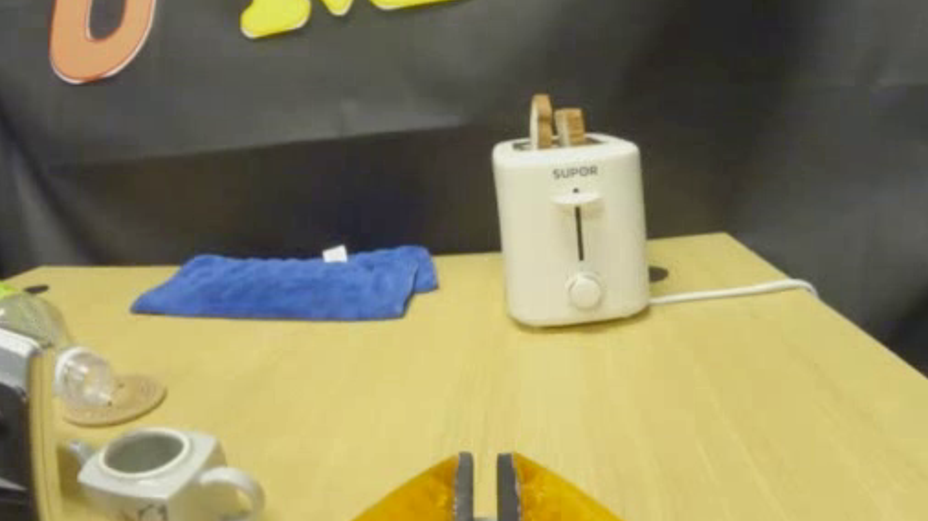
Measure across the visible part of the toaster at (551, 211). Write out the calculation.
Real size ≈ 12.3 cm
Opposite edges: (498, 217), (646, 202)
Size in the image = √((646 − 498)² + (217 − 202)²) = 149 px
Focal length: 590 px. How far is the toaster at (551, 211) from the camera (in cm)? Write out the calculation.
Distance = focal length × real size / size in the image = 590 × 12.3 / 149 = 48.7 cm
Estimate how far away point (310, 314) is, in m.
0.563
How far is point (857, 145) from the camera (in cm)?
58.8
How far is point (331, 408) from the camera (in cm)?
37.1
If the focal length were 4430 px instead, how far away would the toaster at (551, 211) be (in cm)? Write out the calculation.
Distance = focal length × real size / size in the image = 4430 × 12.3 / 149 = 365.7 cm
